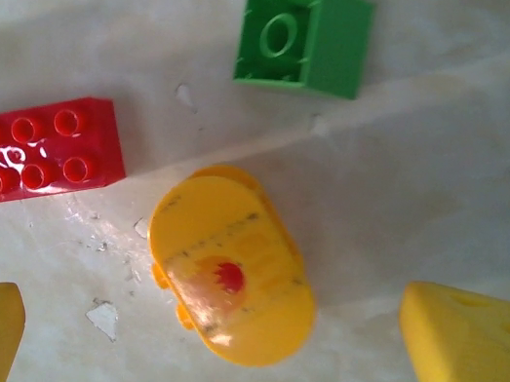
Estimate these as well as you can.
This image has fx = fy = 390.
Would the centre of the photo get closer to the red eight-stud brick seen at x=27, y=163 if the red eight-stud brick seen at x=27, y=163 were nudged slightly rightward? yes
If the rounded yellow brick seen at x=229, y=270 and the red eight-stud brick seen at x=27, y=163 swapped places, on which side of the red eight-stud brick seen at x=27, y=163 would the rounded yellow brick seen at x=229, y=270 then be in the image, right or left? left
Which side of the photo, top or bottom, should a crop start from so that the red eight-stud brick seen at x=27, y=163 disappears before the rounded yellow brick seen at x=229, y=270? top
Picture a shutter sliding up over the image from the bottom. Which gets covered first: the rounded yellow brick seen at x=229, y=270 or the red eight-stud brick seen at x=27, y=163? the rounded yellow brick
